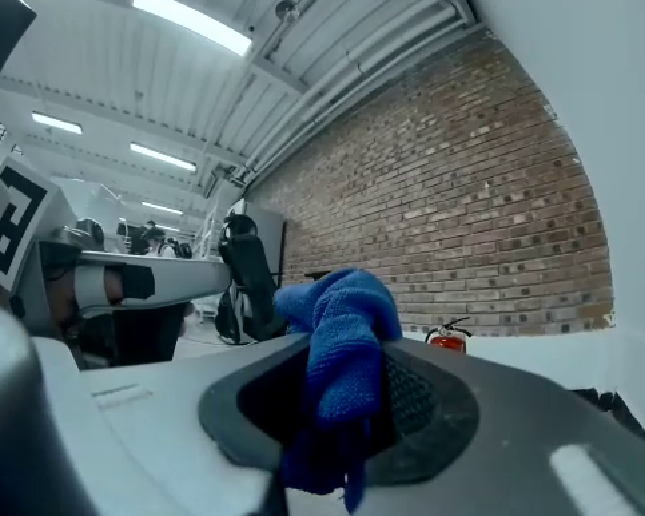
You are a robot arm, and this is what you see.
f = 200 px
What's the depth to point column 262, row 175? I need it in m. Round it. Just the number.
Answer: 2.7
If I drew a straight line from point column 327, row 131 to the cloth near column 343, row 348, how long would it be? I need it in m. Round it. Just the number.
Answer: 2.1
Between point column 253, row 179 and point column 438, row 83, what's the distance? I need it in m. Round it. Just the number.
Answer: 2.8
